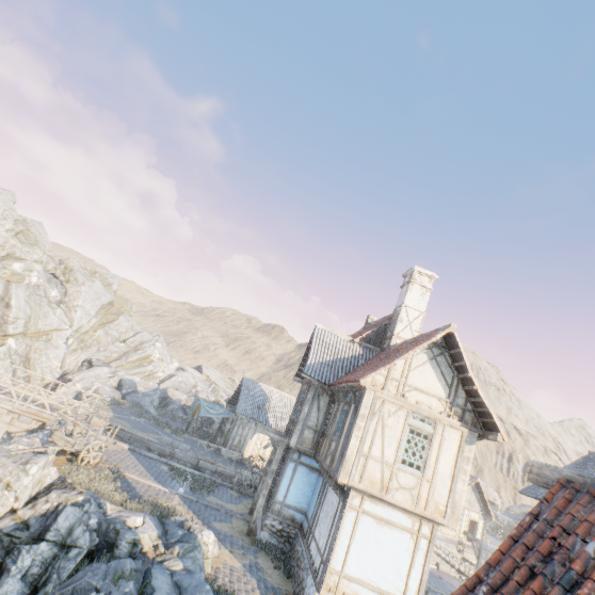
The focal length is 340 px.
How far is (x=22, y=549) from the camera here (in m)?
9.76

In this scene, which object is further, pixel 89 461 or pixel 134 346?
pixel 134 346

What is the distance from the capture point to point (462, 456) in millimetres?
11348

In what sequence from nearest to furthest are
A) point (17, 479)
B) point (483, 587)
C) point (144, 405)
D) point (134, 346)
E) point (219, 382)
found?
point (483, 587) < point (17, 479) < point (144, 405) < point (134, 346) < point (219, 382)

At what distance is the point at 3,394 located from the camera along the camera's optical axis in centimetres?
1998

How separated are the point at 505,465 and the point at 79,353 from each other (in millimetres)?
83492

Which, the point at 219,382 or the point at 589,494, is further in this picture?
the point at 219,382

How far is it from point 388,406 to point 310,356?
227 inches

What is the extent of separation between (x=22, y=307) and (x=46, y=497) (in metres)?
30.2

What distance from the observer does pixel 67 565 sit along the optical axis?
32.5 ft

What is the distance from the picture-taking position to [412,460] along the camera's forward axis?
11200 millimetres

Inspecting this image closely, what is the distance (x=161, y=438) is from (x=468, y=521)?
3107cm

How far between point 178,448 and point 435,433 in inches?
725

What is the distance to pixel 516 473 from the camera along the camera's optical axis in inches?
2822

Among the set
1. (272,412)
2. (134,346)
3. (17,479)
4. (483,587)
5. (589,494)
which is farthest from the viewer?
(134,346)

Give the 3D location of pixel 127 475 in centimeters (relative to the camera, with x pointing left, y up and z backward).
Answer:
(780, -820, -1588)

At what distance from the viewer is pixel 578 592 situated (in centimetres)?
331

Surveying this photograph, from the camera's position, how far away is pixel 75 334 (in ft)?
123

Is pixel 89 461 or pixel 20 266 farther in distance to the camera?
pixel 20 266

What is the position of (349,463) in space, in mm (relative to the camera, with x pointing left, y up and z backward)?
(-1660, -5314, -10981)

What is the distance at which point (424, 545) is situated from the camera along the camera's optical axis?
35.3ft

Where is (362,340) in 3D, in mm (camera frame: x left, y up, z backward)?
(-3583, -2433, -18896)

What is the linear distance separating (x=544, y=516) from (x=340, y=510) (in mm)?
7955
